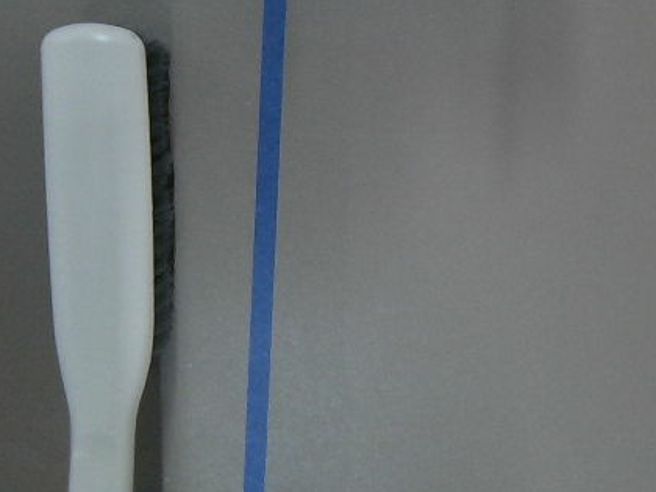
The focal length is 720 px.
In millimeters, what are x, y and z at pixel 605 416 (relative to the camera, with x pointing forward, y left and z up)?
(350, -136, -84)

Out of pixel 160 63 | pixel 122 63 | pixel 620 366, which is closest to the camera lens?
pixel 122 63

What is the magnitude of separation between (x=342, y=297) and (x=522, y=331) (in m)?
0.088

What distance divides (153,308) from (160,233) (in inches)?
1.36

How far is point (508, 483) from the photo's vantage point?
355 mm

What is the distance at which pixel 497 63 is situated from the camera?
12.75 inches

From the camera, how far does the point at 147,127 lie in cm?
29.9

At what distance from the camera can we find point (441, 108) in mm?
327

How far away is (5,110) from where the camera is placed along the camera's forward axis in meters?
0.327

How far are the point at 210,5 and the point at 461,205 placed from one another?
145mm

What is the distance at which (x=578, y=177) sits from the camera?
33.2 cm

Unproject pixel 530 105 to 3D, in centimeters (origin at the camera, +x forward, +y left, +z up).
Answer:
(32.7, -9.4, 6.5)

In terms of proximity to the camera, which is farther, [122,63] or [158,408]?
[158,408]

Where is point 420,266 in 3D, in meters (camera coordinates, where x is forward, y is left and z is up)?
(0.338, -0.044, -0.010)

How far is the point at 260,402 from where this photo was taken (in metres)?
0.348

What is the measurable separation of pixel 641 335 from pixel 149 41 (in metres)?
0.268

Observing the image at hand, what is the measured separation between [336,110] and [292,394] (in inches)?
5.31

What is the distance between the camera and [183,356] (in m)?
0.345

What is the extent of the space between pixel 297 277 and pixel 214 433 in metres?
0.084

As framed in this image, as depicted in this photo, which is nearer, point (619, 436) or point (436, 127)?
point (436, 127)

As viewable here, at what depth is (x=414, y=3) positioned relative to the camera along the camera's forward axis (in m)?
0.320

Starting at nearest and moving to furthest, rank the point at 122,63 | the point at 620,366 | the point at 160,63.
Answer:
the point at 122,63 → the point at 160,63 → the point at 620,366

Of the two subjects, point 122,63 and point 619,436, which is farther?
point 619,436
